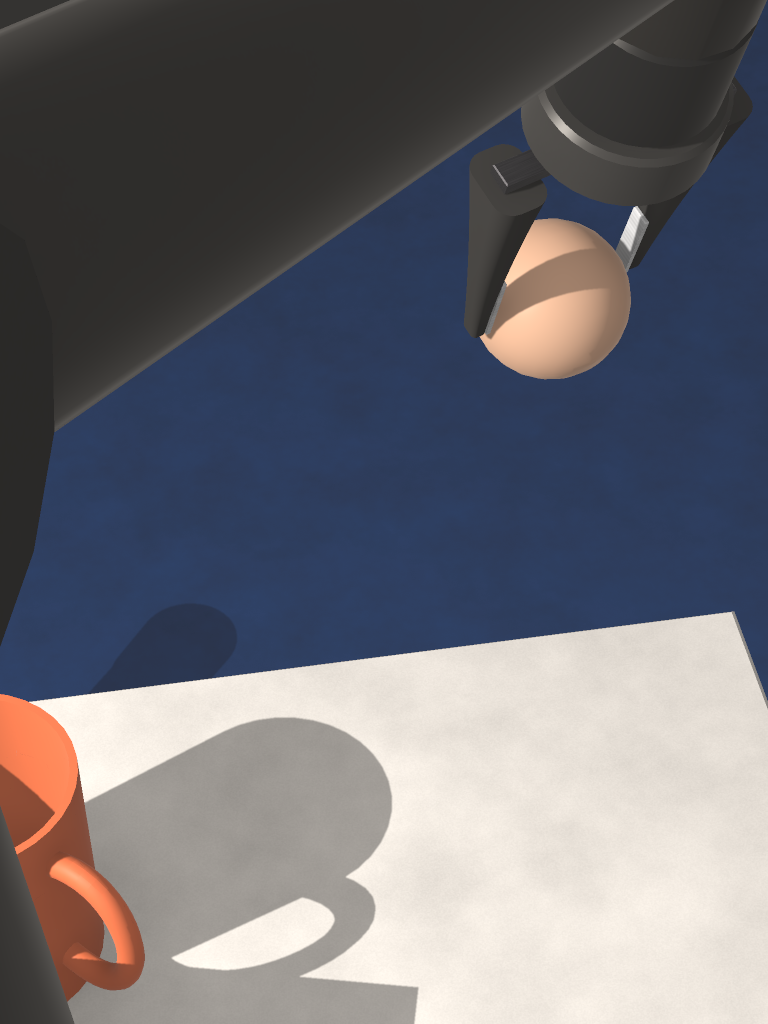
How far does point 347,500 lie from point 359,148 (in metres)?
1.707

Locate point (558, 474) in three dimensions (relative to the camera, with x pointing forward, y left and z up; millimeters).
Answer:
(2149, -167, 36)

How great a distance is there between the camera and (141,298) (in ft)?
1.169

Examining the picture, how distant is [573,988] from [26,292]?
0.603 metres

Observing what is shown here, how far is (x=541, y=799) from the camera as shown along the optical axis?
0.923m

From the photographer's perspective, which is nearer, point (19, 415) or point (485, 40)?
point (19, 415)

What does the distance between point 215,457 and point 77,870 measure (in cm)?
139.0

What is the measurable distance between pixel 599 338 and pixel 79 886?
1.012 feet

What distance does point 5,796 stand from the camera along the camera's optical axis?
873 mm

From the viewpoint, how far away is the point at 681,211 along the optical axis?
2438mm

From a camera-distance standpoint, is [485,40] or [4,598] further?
[485,40]

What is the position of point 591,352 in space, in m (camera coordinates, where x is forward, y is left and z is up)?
(0.921, -0.085, 0.065)

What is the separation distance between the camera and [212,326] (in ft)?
7.569

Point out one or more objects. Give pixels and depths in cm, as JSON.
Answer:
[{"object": "ball", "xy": [560, 302], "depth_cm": 90.6}]

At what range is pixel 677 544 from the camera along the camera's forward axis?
2.082 meters

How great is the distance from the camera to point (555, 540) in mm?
2087

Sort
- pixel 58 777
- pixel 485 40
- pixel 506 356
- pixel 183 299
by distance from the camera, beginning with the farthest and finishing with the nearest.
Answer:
1. pixel 506 356
2. pixel 58 777
3. pixel 485 40
4. pixel 183 299

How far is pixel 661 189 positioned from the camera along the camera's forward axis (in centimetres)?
80.5
